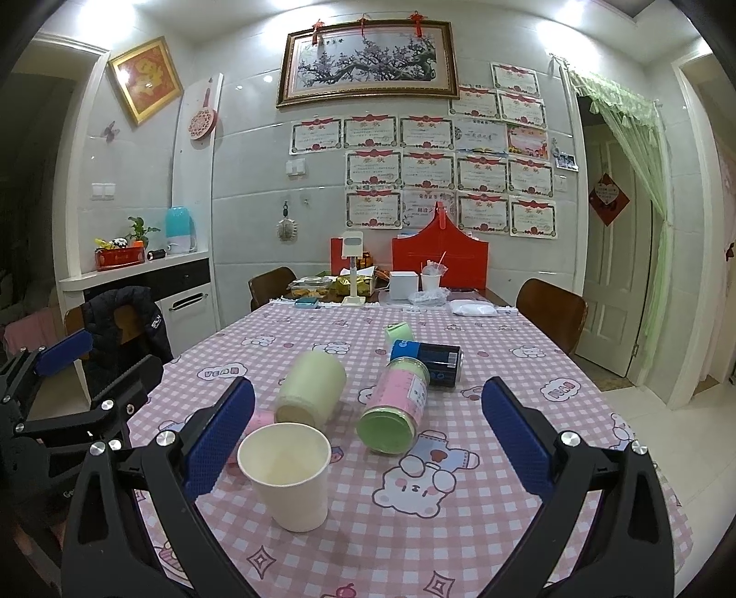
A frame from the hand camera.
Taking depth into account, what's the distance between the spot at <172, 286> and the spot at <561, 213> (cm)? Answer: 207.1 cm
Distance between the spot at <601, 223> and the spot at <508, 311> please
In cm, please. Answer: 176.5 cm
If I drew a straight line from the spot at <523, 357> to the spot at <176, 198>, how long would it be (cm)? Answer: 195.8 cm
